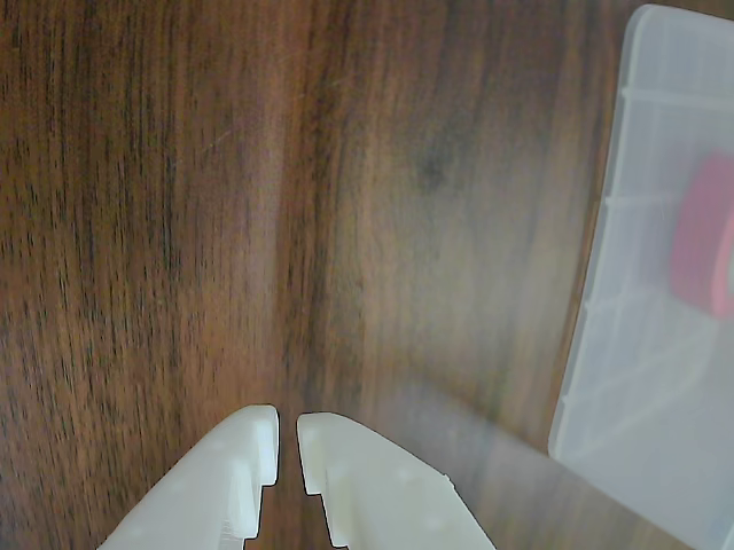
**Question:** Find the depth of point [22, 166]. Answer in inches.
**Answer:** Point [22, 166] lies at roughly 4.0 in from the camera.

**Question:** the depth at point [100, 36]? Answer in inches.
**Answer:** Looking through the camera, point [100, 36] is about 4.0 in away.

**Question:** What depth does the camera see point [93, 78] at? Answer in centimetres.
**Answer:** From the lens, point [93, 78] is about 10.5 cm away.

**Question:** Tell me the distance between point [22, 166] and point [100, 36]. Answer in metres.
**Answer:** The distance from point [22, 166] to point [100, 36] is 0.036 m.

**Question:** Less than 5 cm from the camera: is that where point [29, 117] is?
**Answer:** no

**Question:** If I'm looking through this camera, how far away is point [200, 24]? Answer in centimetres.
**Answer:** The distance from the camera to point [200, 24] is 11.6 cm.

